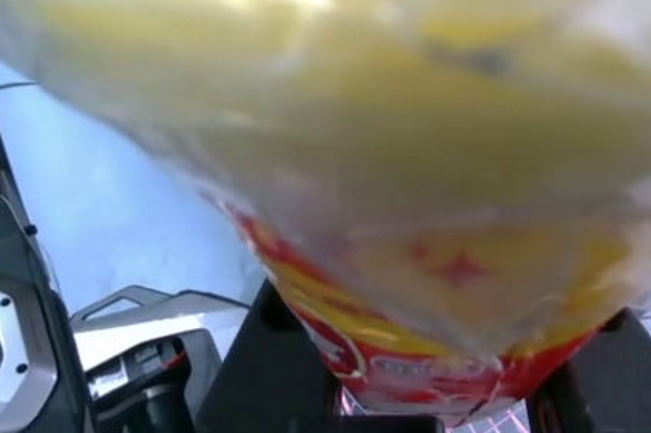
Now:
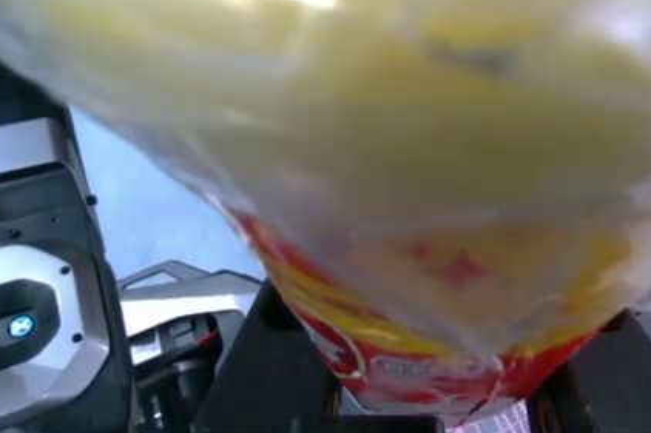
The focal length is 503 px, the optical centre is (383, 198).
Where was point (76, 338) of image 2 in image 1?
[20, 368]
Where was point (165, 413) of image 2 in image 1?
out of view
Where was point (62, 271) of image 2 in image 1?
[2, 304]
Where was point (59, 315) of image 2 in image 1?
[1, 347]
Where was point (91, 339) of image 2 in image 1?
[37, 368]
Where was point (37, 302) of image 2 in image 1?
out of view
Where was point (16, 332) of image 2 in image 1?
out of view
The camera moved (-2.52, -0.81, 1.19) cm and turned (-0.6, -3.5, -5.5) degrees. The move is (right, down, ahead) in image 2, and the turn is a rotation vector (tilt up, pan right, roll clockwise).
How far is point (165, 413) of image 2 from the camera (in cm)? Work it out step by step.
In image 1: out of view, so can't triangulate
Depth by eye ~ 90.5 cm
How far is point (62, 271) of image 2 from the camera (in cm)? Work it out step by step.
In image 1: (2, 304)
Lens distortion: too large to triangulate
Depth by eye ~ 43.6 cm
